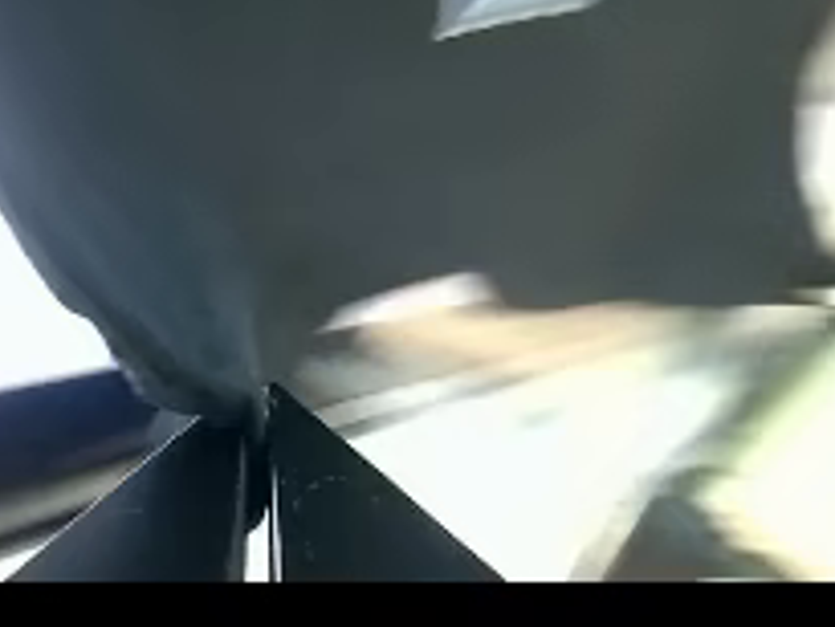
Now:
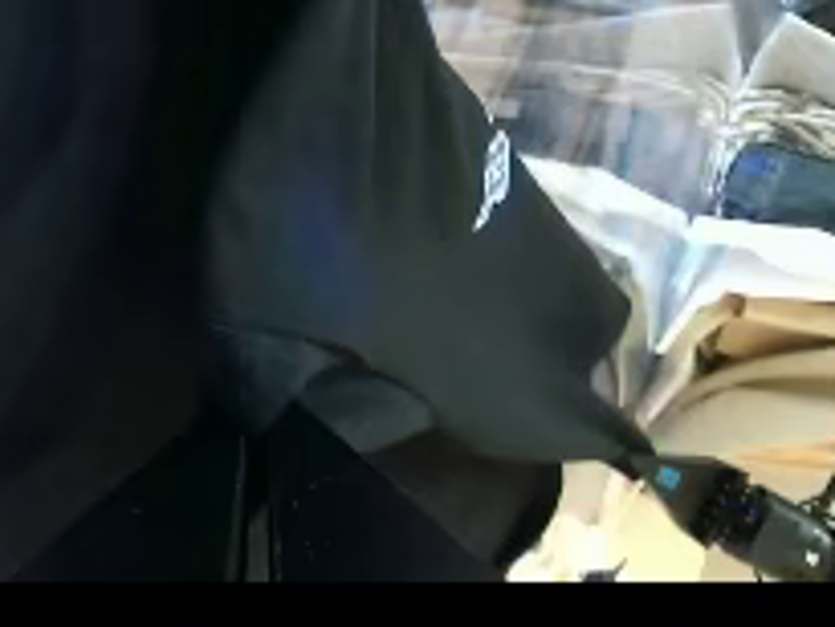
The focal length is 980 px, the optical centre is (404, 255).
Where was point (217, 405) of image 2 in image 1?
on the gripper
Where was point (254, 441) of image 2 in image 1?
on the gripper
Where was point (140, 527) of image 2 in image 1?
on the gripper
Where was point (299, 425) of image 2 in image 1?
on the gripper
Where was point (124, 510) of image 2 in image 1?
on the gripper
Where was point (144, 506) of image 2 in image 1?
on the gripper
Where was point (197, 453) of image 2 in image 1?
on the gripper
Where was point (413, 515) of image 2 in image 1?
on the gripper
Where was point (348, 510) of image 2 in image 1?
on the gripper
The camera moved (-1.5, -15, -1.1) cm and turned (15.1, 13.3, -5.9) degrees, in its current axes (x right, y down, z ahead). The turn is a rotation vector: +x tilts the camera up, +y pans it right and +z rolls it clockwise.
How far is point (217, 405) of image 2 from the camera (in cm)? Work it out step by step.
Same point in image 1: it moves with the camera, so can't triangulate
Estimated depth ~ 14.7 cm
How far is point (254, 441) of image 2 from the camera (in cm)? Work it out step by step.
Same point in image 1: it moves with the camera, so can't triangulate
Estimated depth ~ 14.2 cm
